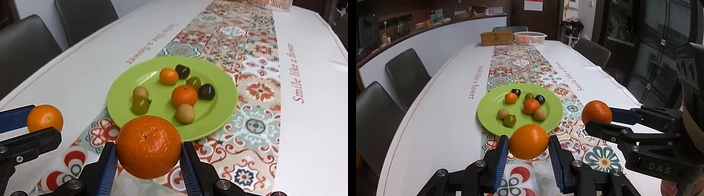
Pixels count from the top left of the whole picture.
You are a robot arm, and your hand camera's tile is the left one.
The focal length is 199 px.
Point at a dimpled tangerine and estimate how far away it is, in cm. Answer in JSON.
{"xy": [149, 147], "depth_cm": 10.6}
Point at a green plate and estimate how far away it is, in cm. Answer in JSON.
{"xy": [223, 116], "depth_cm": 27.0}
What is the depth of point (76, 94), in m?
0.392
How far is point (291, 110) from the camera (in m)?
0.279
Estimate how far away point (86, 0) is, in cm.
105.1
